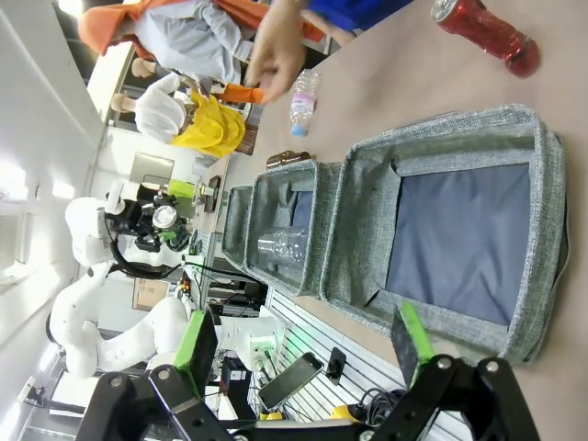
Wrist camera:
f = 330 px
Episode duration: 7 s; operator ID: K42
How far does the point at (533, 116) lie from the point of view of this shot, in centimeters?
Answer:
about 20.6 cm
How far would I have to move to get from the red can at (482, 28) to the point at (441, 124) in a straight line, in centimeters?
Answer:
about 11.1 cm
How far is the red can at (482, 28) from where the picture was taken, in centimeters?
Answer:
about 24.4 cm
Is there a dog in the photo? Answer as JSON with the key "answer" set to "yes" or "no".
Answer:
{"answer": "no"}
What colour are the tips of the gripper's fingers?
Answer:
Bright green
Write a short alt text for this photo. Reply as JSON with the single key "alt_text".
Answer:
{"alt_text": "Sideways view from a gripper of fabric bins, a can and plastic bottles on a table, with a person's hand reaching in and a white robot arm nearby."}
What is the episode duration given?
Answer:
7 s
